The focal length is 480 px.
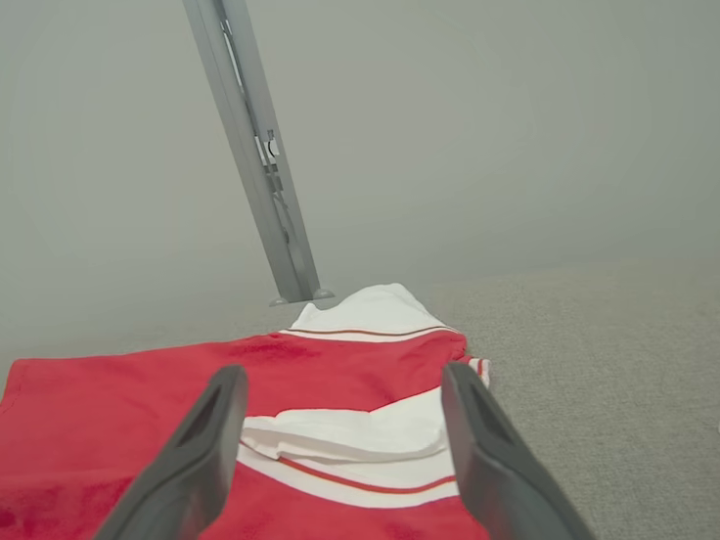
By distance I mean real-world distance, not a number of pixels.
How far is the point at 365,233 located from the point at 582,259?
330mm

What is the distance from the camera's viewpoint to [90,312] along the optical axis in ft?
2.909

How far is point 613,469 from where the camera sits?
0.240 meters

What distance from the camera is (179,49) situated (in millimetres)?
680

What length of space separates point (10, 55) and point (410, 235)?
0.638m

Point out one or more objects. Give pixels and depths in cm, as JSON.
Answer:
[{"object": "garment", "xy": [338, 455], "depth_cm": 25.4}]

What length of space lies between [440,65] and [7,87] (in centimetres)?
63.0

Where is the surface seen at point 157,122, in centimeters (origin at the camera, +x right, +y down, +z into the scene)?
(-29.7, -21.4, 72.5)

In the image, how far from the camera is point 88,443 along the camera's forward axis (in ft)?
1.056

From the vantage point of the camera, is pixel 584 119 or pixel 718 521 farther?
pixel 584 119

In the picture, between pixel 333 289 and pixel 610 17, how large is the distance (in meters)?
0.516

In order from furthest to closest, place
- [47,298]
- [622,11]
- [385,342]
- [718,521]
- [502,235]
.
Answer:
[47,298] > [502,235] > [622,11] > [385,342] > [718,521]

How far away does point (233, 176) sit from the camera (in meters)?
0.748

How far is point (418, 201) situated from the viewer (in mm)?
740

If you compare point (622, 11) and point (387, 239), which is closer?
point (622, 11)

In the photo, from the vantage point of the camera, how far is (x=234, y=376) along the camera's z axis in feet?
0.317

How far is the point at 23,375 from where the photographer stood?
0.426m

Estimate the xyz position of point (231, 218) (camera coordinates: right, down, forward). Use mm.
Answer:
(-206, -81, 777)
